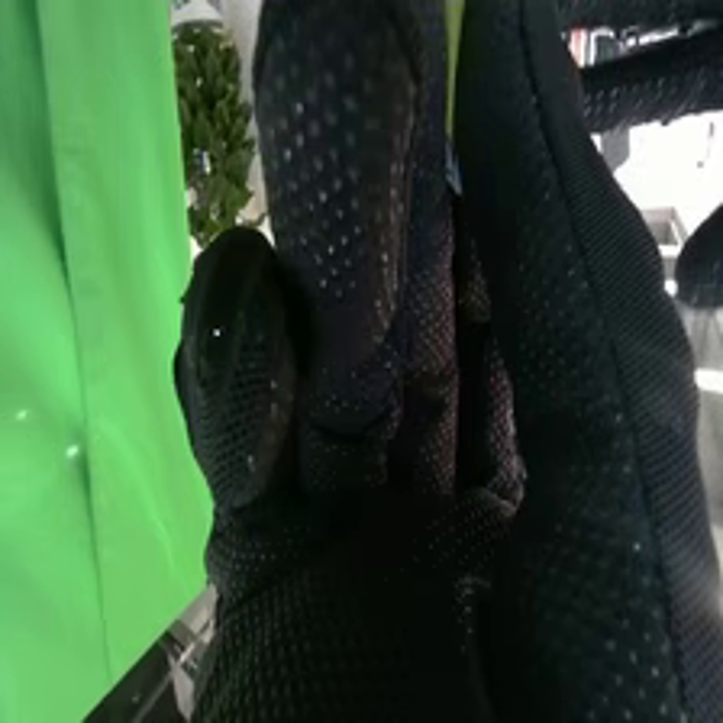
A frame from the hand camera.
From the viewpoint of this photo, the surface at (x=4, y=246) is 91 cm away.
